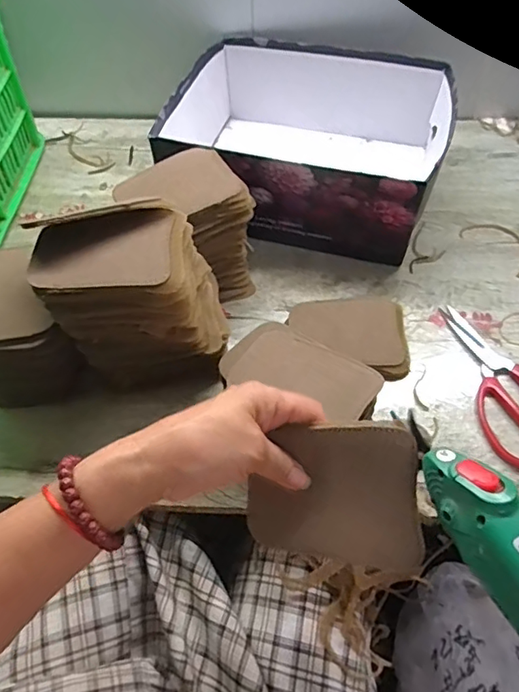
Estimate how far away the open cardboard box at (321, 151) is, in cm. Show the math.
Opposite edges: (155, 120), (439, 170)
Physical size ~ 36.7 cm
Apparent size = sqrt((439 - 155)**2 + (170 - 120)**2) = 288 px
Focal length ~ 520 px
Depth = focal length * physical size / apparent size = 520 * 36.7 / 288 = 66.3 cm
